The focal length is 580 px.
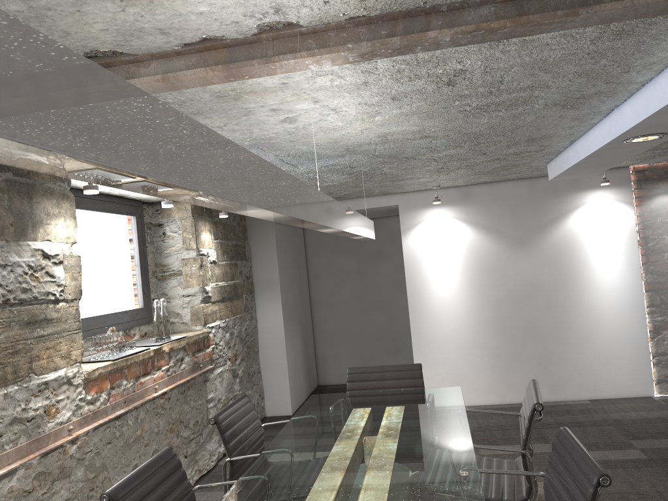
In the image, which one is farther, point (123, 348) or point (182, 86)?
point (123, 348)

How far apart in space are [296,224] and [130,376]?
7.33 feet

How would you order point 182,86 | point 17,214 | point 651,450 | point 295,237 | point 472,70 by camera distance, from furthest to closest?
point 295,237 > point 651,450 > point 17,214 > point 472,70 > point 182,86

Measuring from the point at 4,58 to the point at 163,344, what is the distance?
366 cm

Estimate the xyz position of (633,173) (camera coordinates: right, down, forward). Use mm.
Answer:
(2760, -713, 5338)

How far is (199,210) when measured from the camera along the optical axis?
15.8 ft

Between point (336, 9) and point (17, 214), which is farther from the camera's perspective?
point (17, 214)

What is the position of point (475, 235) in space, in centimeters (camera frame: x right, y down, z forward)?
(138, -14, 565)

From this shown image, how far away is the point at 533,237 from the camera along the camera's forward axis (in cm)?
556

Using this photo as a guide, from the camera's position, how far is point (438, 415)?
284 centimetres

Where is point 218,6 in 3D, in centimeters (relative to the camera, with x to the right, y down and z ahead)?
(-28, -59, 141)

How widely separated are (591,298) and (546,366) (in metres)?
0.77

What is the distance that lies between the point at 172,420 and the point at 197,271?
49.0 inches

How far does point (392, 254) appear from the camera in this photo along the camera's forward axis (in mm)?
7144

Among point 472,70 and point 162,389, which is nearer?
point 472,70

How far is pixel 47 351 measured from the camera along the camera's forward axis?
278cm

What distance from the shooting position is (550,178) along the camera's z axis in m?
4.64

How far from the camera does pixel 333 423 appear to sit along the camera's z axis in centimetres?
290

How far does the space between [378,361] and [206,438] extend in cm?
312

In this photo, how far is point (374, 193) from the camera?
5607 millimetres

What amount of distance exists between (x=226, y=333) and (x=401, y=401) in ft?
7.63

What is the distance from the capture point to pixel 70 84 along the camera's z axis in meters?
0.58

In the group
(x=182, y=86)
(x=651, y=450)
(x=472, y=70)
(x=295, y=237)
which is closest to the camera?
(x=182, y=86)
